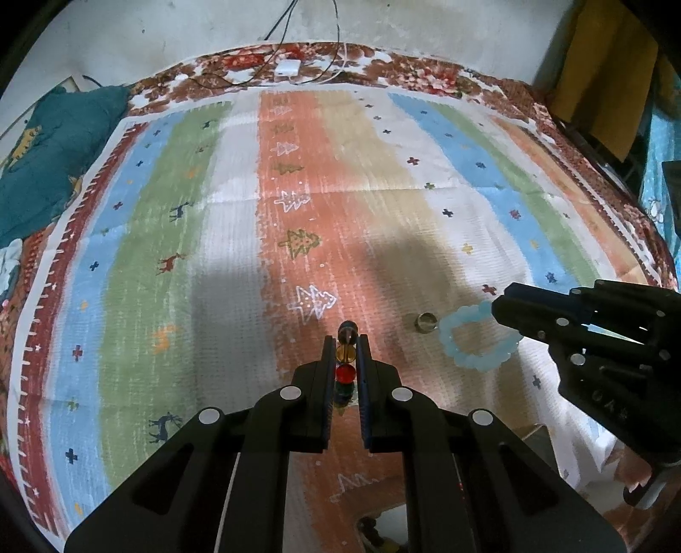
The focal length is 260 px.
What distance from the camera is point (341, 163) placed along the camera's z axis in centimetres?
35.0

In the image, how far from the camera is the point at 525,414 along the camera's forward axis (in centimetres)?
18.0

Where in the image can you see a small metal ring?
[426,320]

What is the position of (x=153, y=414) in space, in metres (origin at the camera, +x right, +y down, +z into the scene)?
(-0.157, 0.109, 0.151)

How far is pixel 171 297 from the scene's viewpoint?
212 mm

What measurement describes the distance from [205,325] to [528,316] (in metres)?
0.239

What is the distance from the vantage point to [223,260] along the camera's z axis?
0.790 feet

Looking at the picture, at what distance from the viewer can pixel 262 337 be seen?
8.12 inches

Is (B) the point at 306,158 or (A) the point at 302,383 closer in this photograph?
(A) the point at 302,383

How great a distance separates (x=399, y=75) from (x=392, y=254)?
0.727 m

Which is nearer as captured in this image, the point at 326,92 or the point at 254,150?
the point at 254,150

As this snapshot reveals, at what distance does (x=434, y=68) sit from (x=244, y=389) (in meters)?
1.072

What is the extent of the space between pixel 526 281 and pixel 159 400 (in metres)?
0.404

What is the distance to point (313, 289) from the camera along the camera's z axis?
23.6 cm

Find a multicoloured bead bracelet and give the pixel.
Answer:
[345,362]

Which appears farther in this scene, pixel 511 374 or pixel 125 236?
pixel 125 236

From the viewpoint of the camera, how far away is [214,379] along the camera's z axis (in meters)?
0.179

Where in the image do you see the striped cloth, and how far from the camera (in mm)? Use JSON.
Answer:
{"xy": [191, 255], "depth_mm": 239}

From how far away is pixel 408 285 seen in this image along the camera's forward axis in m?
0.251

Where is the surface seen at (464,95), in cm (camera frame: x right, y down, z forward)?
(41.3, -64.4, 66.5)
